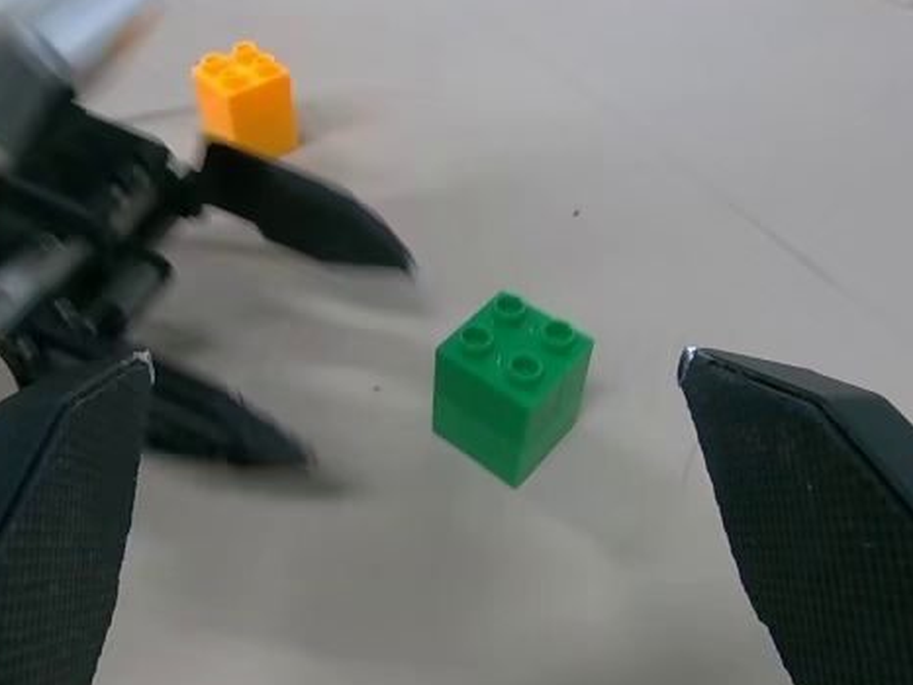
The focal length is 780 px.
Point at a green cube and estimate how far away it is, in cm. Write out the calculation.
Pixel: (512, 370)
Endpoints: (461, 448), (554, 317)
Span in pixels = √((554 − 461)² + (448 − 317)²) = 161 px
Real span ≈ 4.4 cm
Distance = focal length × real span ÷ span in pixels = 780 × 4.4 ÷ 161 = 21.3 cm
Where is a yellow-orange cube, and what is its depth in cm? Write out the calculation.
Pixel: (241, 83)
Endpoints: (200, 111), (290, 92)
Span in pixels = √((290 − 200)² + (111 − 92)²) = 92 px
Real span ≈ 3.9 cm
Distance = focal length × real span ÷ span in pixels = 780 × 3.9 ÷ 92 = 33.1 cm
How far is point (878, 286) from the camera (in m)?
0.254
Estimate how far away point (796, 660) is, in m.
0.078
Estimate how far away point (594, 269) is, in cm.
26.8
